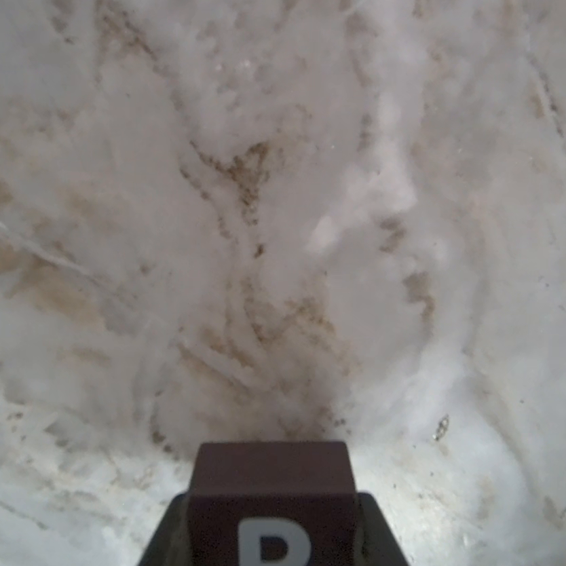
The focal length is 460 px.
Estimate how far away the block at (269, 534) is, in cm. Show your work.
Real size: about 2.9 cm
Opposite edges: (189, 534), (355, 534)
Apparent size = 355 - 189 = 166 px
Depth = focal length * real size / apparent size = 460 * 2.9 / 166 = 8.0 cm
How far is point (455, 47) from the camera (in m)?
0.092
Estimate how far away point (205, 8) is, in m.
0.090
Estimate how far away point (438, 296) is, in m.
0.100
